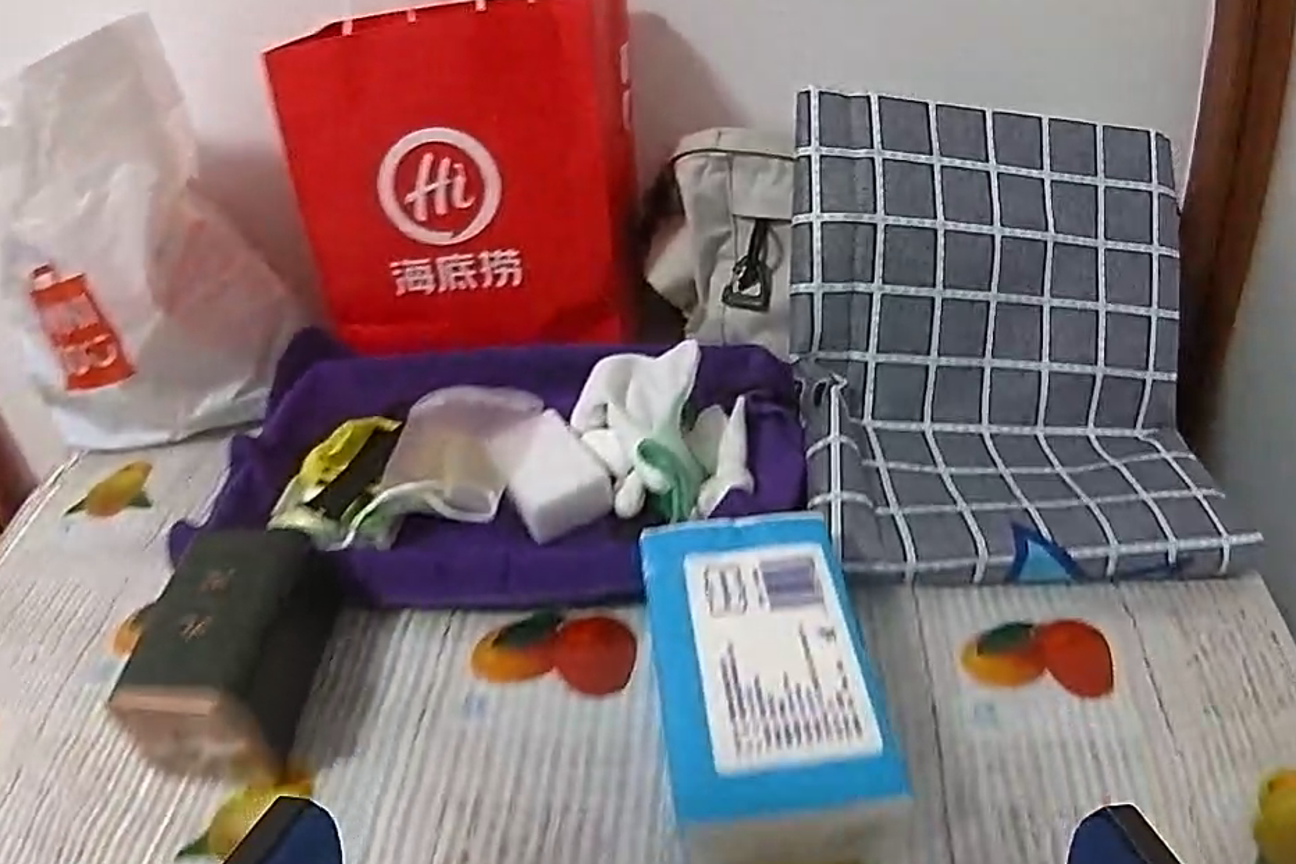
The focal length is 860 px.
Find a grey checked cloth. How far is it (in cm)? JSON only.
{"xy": [985, 270], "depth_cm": 49.3}
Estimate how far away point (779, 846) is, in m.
0.31
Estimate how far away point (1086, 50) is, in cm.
54.6
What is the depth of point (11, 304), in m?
0.48
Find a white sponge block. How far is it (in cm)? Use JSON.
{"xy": [552, 477], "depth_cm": 47.8}
